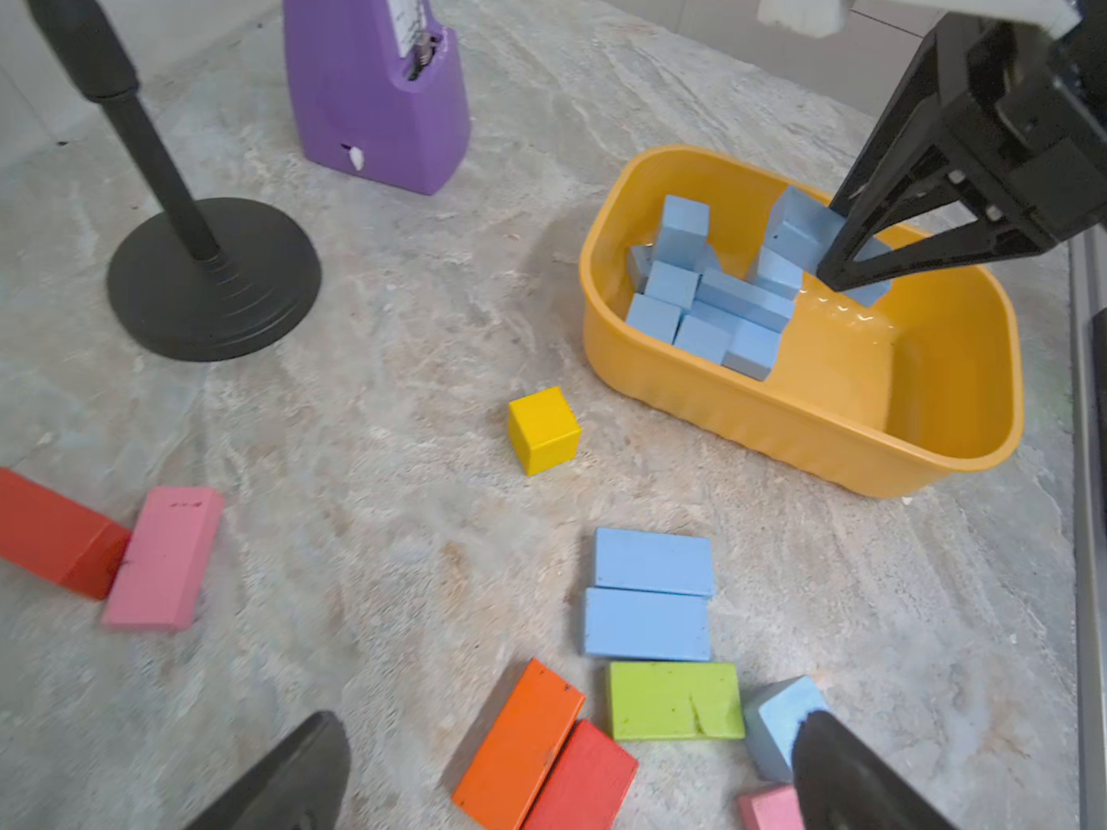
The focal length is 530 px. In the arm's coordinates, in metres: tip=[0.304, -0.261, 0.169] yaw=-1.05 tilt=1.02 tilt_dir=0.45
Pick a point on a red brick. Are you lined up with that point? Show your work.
Red brick: at (576, 801)
Spot straight below the gripper: (537, 750)
Gap right in the picture ≈ 0.016 m
Gap up in the picture ≈ -0.016 m
Picture right, in the arm's axes = (cos(yaw), sin(yaw)) = (cos(-1.05), sin(-1.05)) = (0.498, -0.867)
Picture up, in the arm's axes = (-sin(yaw), cos(yaw)) = (0.867, 0.498)
Move = gap right × picture right + gap up × picture up = 0.016 × (0.498, -0.867) + (-0.016) × (0.867, 0.498) = (-0.006, -0.022) m
Target = tip + move = (0.304, -0.261) + (-0.006, -0.022) = (0.298, -0.283) m
Length of the move = √((-0.006)² + (-0.022)²) = 0.023 m
Lined up (within 0.02 m)? 0.023 ≥ 0.02, so no
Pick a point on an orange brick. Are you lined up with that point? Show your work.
Orange brick: at (517, 751)
Spot straight below the gripper: (537, 750)
Gap right in the picture ≈ -0.008 m
Gap up in the picture ≈ 0.000 m
Picture right, in the arm's axes = (cos(yaw), sin(yaw)) = (cos(-1.05), sin(-1.05)) = (0.498, -0.867)
Picture up, in the arm's axes = (-sin(yaw), cos(yaw)) = (0.867, 0.498)
Move = gap right × picture right + gap up × picture up = -0.008 × (0.498, -0.867) + 0.000 × (0.867, 0.498) = (-0.004, 0.007) m
Target = tip + move = (0.304, -0.261) + (-0.004, 0.007) = (0.300, -0.254) m
Length of the move = √((-0.004)² + 0.007²) = 0.008 m
Lined up (within 0.02 m)? 0.008 < 0.02, so yes
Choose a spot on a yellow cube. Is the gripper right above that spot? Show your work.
Yellow cube: at (543, 431)
Spot straight below the gripper: (537, 750)
Gap right in the picture ≈ -0.002 m
Gap up in the picture ≈ 0.129 m
Picture right, in the arm's axes = (cos(yaw), sin(yaw)) = (cos(-1.05), sin(-1.05)) = (0.498, -0.867)
Picture up, in the arm's axes = (-sin(yaw), cos(yaw)) = (0.867, 0.498)
Move = gap right × picture right + gap up × picture up = -0.002 × (0.498, -0.867) + 0.129 × (0.867, 0.498) = (0.111, 0.066) m
Target = tip + move = (0.304, -0.261) + (0.111, 0.066) = (0.415, -0.195) m
Length of the move = √(0.111² + 0.066²) = 0.129 m
Lined up (within 0.02 m)? 0.129 ≥ 0.02, so no
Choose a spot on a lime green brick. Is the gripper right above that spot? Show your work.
Lime green brick: at (673, 698)
Spot straight below the gripper: (537, 750)
Gap right in the picture ≈ 0.058 m
Gap up in the picture ≈ 0.019 m
Picture right, in the arm's axes = (cos(yaw), sin(yaw)) = (cos(-1.05), sin(-1.05)) = (0.498, -0.867)
Picture up, in the arm's axes = (-sin(yaw), cos(yaw)) = (0.867, 0.498)
Move = gap right × picture right + gap up × picture up = 0.058 × (0.498, -0.867) + 0.019 × (0.867, 0.498) = (0.045, -0.041) m
Target = tip + move = (0.304, -0.261) + (0.045, -0.041) = (0.349, -0.302) m
Length of the move = √(0.045² + (-0.041)²) = 0.061 m
Lined up (within 0.02 m)? 0.061 ≥ 0.02, so no
